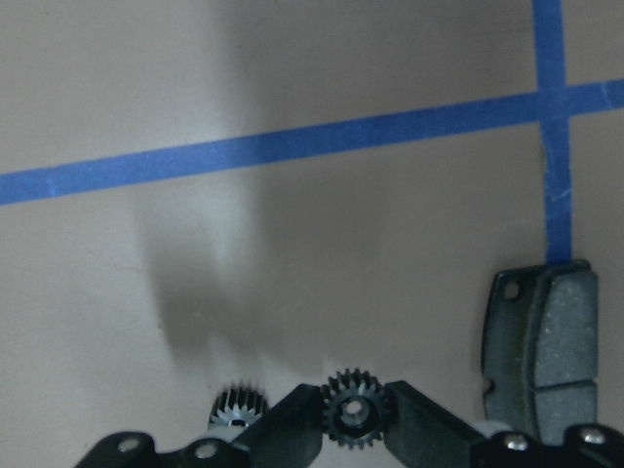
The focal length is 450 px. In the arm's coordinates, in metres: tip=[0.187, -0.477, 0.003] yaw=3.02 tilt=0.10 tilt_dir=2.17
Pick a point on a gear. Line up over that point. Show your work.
Gear: at (354, 397)
Going straight down, the gripper lands at: (345, 380)
Gap right in the image: about -0.002 m
Gap up in the image: about 0.014 m (as if seen from straight overhead; perspective puts the point's pixel below the landing spot)
Image right, in the arm's axes = (cos(yaw), sin(yaw)) = (cos(3.02), sin(3.02)) = (-0.993, 0.121)
Image up, in the arm's axes = (-sin(yaw), cos(yaw)) = (-0.121, -0.993)
Move = gap right * image right + gap up * image up = -0.002 * (-0.993, 0.121) + 0.014 * (-0.121, -0.993) = (0.000, -0.014) m
New position = tip + move = (0.187, -0.477) + (0.000, -0.014) = (0.187, -0.491) m
Distance to move = sqrt(0.000^2 + (-0.014)^2) = 0.014 m
Lined up before moving (within 0.02 m)? 0.014 < 0.02, so yes
